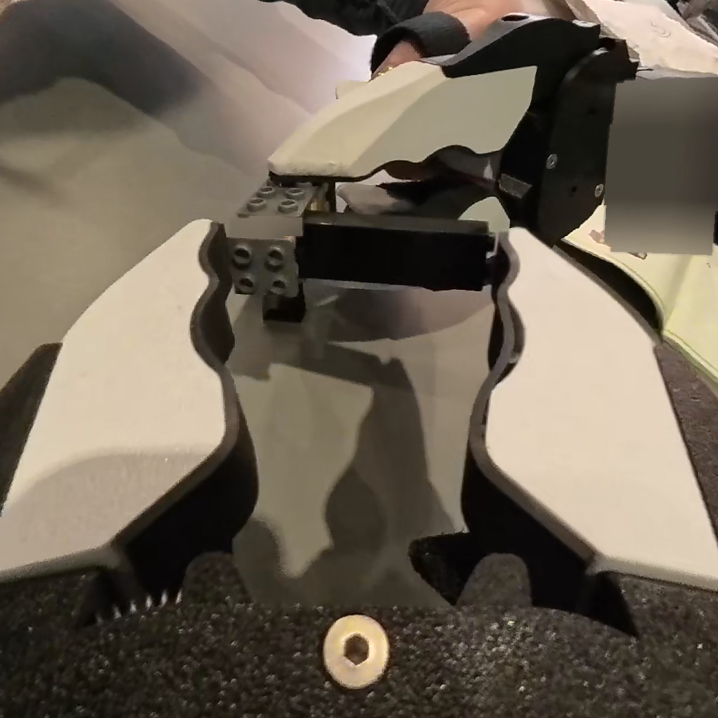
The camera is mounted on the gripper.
distance from the spot at pixel (643, 508) to the grey-and-black brick assembly at (346, 244) is roughly 8 centimetres
Measured from the camera, the closer of the spot at pixel (241, 575) and the spot at pixel (546, 468) is the spot at pixel (546, 468).
Measured from the camera, the grey-and-black brick assembly at (346, 244) is 13 centimetres away.
The spot at pixel (153, 201) is more remote from the camera than the spot at pixel (643, 508) by 16 centimetres.
